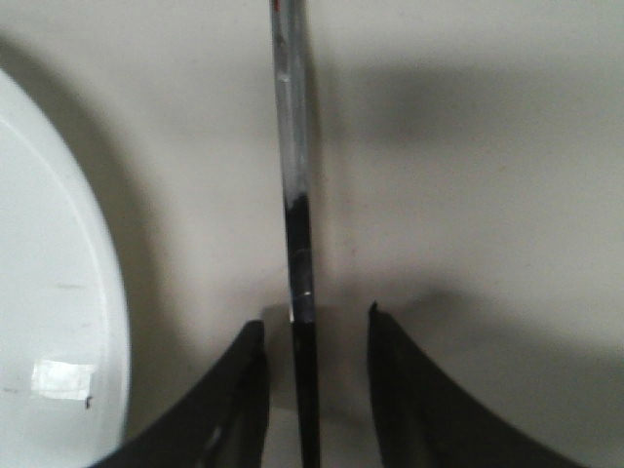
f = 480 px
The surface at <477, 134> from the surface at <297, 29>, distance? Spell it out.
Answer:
Six centimetres
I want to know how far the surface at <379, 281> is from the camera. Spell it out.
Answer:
Thirteen centimetres
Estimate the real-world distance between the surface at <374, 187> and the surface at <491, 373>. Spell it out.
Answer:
Six centimetres
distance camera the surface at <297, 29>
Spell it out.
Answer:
Thirteen centimetres
